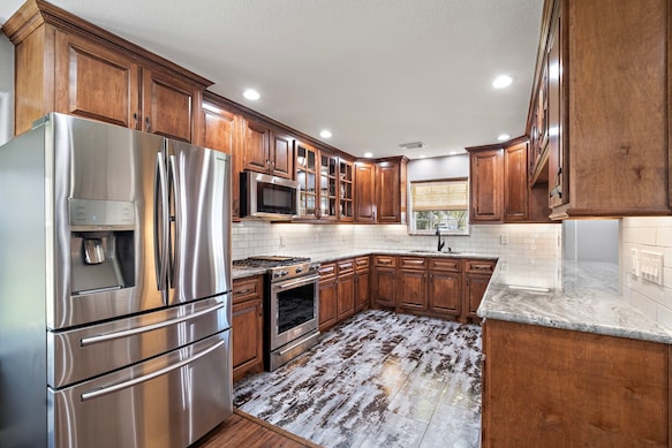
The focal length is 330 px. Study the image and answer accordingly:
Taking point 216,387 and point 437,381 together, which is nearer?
point 216,387

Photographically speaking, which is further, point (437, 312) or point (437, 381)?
point (437, 312)

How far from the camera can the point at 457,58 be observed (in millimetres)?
2069

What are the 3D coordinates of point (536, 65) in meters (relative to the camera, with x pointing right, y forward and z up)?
(1.34, 2.12, 1.06)

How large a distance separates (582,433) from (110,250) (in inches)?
86.9

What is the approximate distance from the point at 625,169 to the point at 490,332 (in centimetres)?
81

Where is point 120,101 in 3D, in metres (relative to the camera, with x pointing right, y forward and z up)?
(-1.28, 1.95, 0.73)

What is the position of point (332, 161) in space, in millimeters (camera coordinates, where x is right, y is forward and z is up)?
(-44, 4624, 891)

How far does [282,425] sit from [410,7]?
8.41 ft

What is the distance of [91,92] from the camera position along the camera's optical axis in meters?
1.83

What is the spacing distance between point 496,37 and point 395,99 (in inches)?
40.5

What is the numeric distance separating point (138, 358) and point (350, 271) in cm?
301

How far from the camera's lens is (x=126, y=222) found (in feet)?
5.31

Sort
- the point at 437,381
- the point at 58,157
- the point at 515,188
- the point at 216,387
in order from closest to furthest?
1. the point at 58,157
2. the point at 216,387
3. the point at 437,381
4. the point at 515,188

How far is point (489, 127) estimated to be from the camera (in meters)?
3.54

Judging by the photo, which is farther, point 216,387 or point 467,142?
point 467,142

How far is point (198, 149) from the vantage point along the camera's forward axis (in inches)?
77.3

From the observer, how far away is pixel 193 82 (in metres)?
2.37

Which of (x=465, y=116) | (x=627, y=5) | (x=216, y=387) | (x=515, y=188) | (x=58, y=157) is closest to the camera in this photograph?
(x=627, y=5)

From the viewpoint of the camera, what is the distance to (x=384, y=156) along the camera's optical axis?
5.12 metres

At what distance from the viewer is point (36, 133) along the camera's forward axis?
149 cm

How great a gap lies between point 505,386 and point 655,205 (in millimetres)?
897

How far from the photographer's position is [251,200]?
9.86ft
